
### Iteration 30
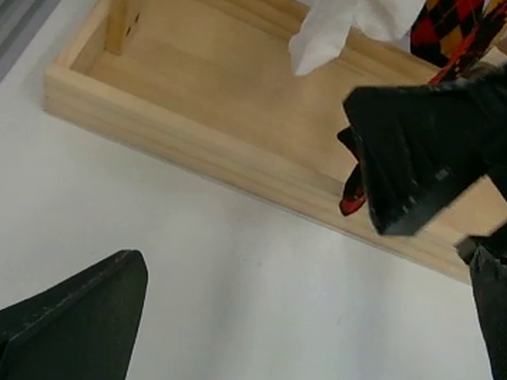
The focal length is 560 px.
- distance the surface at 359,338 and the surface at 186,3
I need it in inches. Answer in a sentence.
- The actual distance between the surface at 359,338 and the surface at 186,3 is close to 16.1 inches.
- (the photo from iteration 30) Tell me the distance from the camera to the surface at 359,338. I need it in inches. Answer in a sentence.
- From where the picture was taken, the surface at 359,338 is about 19.0 inches away.

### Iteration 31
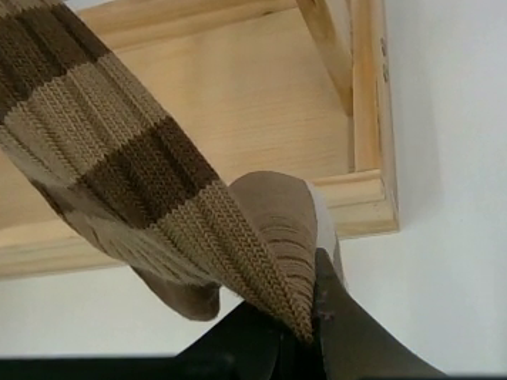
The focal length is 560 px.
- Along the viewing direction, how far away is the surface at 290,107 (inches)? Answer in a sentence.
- The camera is separated from the surface at 290,107 by 16.7 inches.
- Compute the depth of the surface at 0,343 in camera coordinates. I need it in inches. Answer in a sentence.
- In camera coordinates, the surface at 0,343 has a depth of 17.0 inches.
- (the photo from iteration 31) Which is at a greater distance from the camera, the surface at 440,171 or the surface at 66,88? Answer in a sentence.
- Between the surface at 440,171 and the surface at 66,88, the greater distance from the camera belongs to the surface at 440,171.

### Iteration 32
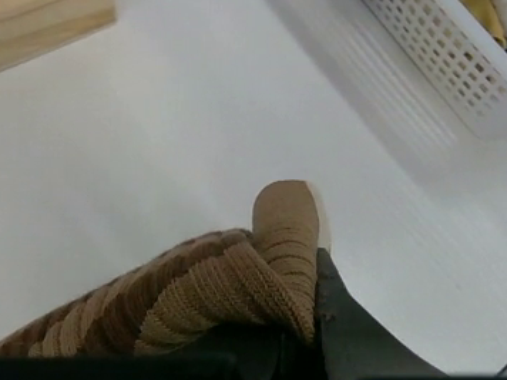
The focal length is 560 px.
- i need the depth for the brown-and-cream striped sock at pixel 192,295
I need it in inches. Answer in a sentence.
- The estimated depth of the brown-and-cream striped sock at pixel 192,295 from the camera is 3.8 inches.
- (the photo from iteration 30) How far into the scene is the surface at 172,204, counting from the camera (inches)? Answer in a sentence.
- From where the picture was taken, the surface at 172,204 is about 19.7 inches away.
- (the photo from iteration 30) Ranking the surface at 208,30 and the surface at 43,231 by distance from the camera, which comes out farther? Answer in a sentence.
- Of the surface at 208,30 and the surface at 43,231, the one sitting further away is the surface at 208,30.
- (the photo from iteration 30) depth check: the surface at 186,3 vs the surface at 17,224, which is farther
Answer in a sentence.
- Of the surface at 186,3 and the surface at 17,224, the more distant from the viewpoint is the surface at 186,3.
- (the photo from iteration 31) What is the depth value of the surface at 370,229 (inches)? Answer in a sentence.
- The surface at 370,229 lies at roughly 13.4 inches from the camera.
